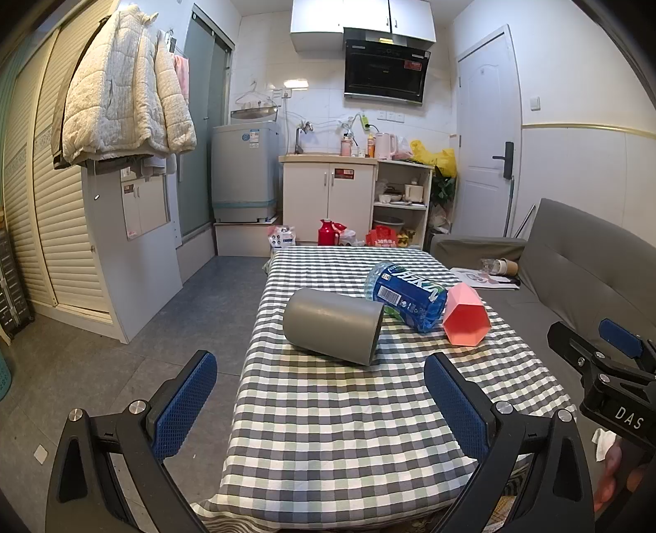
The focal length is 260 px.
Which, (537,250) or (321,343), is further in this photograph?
(537,250)

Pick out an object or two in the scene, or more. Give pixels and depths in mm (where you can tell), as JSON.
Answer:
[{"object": "blue-labelled water bottle", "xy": [406, 296]}, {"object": "pink faceted cup", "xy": [466, 315], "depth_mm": 290}, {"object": "checked table", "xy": [350, 420], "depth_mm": 200}, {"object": "grey round cup", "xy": [334, 331], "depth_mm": 251}]

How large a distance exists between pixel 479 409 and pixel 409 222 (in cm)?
222.5

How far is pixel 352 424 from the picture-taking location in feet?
0.640

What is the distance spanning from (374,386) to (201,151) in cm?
199.9

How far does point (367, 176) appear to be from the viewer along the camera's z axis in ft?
6.157

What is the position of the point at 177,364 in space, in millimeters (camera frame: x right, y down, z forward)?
(-615, 392, 850)

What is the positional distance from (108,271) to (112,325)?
286mm

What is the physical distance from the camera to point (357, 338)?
9.53 inches

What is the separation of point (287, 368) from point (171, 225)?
1428 mm

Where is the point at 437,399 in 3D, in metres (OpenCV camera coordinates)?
(0.047, 0.055, 0.089)

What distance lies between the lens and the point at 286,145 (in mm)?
2127

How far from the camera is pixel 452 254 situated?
3.591ft

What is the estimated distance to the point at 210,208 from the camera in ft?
6.243

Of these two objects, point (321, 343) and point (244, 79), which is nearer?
point (321, 343)

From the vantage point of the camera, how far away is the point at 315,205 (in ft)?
6.435

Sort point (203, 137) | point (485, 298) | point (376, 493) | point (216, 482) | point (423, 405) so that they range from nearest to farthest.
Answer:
point (376, 493) < point (423, 405) < point (216, 482) < point (485, 298) < point (203, 137)

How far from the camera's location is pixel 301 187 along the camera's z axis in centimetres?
191.4
